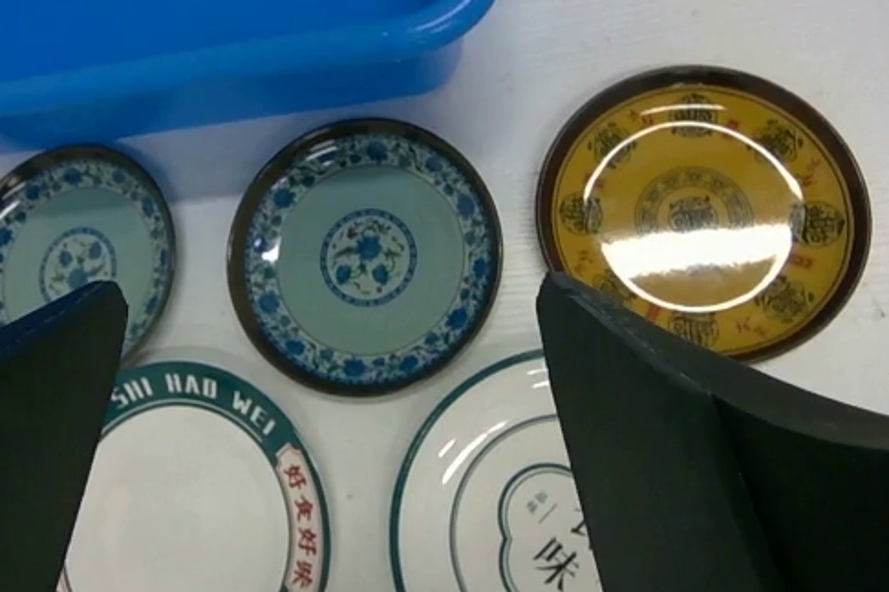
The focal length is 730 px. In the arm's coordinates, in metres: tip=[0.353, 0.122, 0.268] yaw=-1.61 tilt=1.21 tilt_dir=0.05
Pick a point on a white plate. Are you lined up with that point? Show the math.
White plate: at (491, 549)
Where the gripper would land if lowered vertically: (463, 378)
Offset right in the picture ≈ 0.006 m
Offset up in the picture ≈ -0.080 m
Picture right, in the arm's axes = (cos(yaw), sin(yaw)) = (cos(-1.61), sin(-1.61)) = (-0.039, -0.999)
Picture up, in the arm's axes = (-sin(yaw), cos(yaw)) = (0.999, -0.039)
Move = offset right × picture right + offset up × picture up = 0.006 × (-0.039, -0.999) + (-0.080) × (0.999, -0.039) = (-0.080, -0.003) m
Target = tip + move = (0.353, 0.122) + (-0.080, -0.003) = (0.273, 0.119) m
Distance to move = √((-0.080)² + (-0.003)²) = 0.080 m
Lined up (within 0.02 m)? 0.080 ≥ 0.02, so no
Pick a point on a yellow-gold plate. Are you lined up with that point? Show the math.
Yellow-gold plate: at (703, 198)
Where the gripper would land if lowered vertically: (463, 378)
Offset right in the picture ≈ 0.125 m
Offset up in the picture ≈ 0.085 m
Picture right, in the arm's axes = (cos(yaw), sin(yaw)) = (cos(-1.61), sin(-1.61)) = (-0.039, -0.999)
Picture up, in the arm's axes = (-sin(yaw), cos(yaw)) = (0.999, -0.039)
Move = offset right × picture right + offset up × picture up = 0.125 × (-0.039, -0.999) + 0.085 × (0.999, -0.039) = (0.080, -0.128) m
Target = tip + move = (0.353, 0.122) + (0.080, -0.128) = (0.433, -0.006) m
Distance to move = √(0.080² + (-0.128)²) = 0.151 m
Lined up (within 0.02 m)? 0.151 ≥ 0.02, so no
